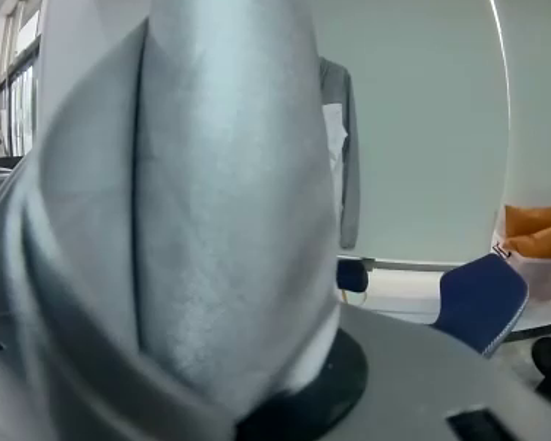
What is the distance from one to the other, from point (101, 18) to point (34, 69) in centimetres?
176.1

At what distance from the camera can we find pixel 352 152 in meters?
0.781

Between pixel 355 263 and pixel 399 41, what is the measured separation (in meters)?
1.232

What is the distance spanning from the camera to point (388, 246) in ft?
4.204

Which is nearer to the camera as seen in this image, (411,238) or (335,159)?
(335,159)

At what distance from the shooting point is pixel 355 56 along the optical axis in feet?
3.270

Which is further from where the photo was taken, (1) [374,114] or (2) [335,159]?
(1) [374,114]

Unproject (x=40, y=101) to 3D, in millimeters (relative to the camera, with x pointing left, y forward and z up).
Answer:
(2398, 1232, 1150)

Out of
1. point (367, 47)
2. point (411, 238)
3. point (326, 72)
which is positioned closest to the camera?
point (326, 72)

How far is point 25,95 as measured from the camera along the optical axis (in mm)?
1457

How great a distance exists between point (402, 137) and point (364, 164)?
0.800 feet

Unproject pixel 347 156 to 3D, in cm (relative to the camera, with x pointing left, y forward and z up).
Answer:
(-26.4, 79.2, 21.8)

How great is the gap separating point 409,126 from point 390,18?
1.986 ft

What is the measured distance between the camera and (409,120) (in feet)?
3.466

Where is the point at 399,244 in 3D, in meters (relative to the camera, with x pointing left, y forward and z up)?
(-0.704, 1.271, -0.152)

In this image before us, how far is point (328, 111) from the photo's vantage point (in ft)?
2.534

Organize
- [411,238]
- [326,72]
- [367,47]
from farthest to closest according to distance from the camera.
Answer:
[411,238], [367,47], [326,72]

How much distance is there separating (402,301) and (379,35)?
1.409 metres

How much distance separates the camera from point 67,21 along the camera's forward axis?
0.915 metres

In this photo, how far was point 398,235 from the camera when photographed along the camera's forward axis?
4.121 ft

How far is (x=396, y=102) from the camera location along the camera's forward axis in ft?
3.412

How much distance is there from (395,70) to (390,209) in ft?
2.385
